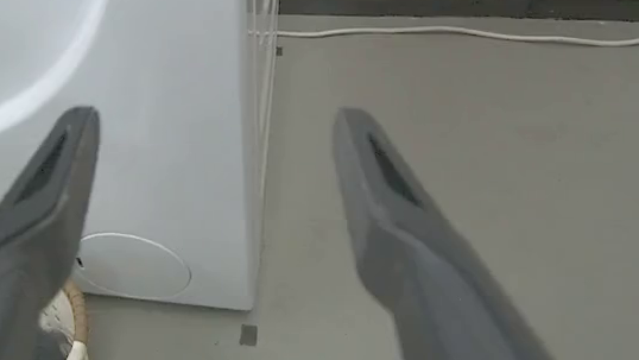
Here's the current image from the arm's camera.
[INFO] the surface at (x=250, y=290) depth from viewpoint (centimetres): 59.0
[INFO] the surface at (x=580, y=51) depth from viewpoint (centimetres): 96.4
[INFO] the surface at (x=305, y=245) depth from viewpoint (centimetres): 71.2
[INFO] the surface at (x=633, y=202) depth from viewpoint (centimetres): 78.6
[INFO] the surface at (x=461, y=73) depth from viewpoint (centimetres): 92.3
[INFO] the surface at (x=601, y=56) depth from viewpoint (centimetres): 96.3
